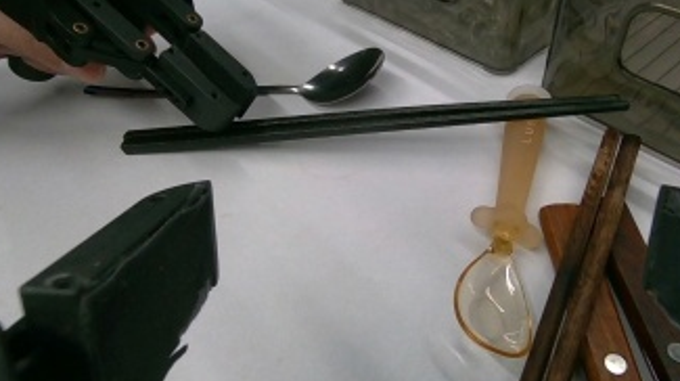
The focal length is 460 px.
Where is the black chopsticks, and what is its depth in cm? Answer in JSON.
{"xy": [411, 118], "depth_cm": 20.6}
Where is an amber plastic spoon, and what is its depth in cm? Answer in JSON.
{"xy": [509, 235], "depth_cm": 16.8}
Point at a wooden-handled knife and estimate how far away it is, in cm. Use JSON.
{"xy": [612, 352], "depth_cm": 13.4}
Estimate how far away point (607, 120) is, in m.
0.206
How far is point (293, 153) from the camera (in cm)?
22.1
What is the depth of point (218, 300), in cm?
16.9
